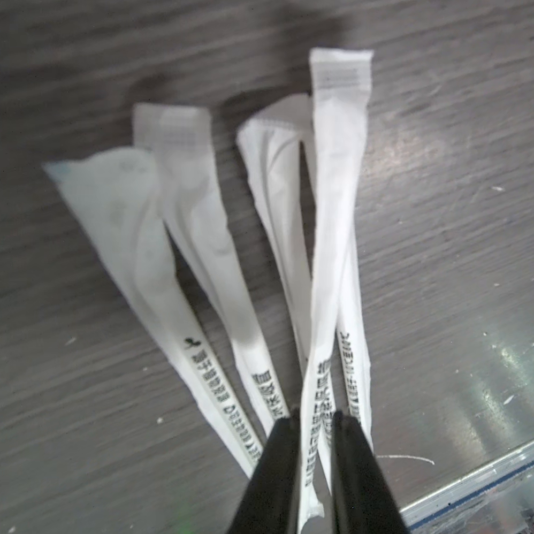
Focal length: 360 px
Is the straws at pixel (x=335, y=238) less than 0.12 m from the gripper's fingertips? yes
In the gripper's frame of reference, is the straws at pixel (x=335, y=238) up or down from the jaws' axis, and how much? 0.050 m up
